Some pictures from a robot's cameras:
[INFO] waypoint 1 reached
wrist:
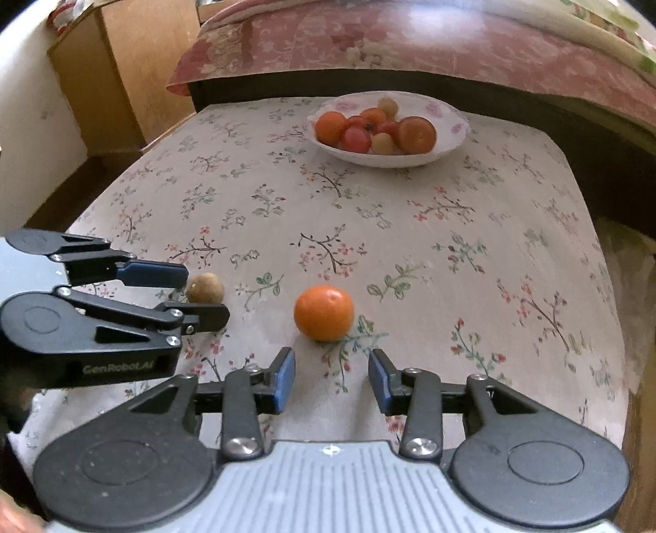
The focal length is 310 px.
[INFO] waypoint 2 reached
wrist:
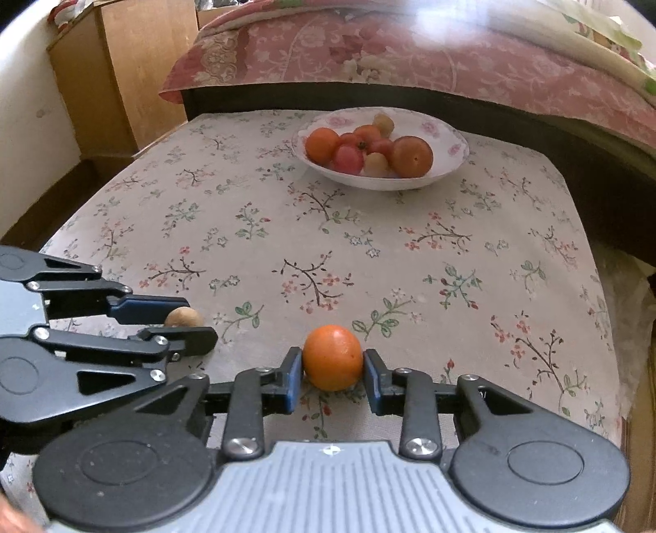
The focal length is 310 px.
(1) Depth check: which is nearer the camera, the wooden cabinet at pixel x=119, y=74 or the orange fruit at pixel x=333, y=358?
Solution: The orange fruit
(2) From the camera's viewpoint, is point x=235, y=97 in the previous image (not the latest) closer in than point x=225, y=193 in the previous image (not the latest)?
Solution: No
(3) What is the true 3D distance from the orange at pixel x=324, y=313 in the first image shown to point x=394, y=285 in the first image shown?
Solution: ~2.5 inches
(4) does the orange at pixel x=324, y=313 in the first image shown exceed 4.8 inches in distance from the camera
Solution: Yes
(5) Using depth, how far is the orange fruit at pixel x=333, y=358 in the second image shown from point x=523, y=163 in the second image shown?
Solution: ~13.8 inches
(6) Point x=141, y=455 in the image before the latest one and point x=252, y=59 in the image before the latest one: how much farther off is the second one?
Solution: ~13.8 inches
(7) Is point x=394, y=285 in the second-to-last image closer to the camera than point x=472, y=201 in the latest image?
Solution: Yes
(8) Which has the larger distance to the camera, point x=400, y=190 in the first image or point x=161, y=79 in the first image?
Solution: Point x=161, y=79 in the first image
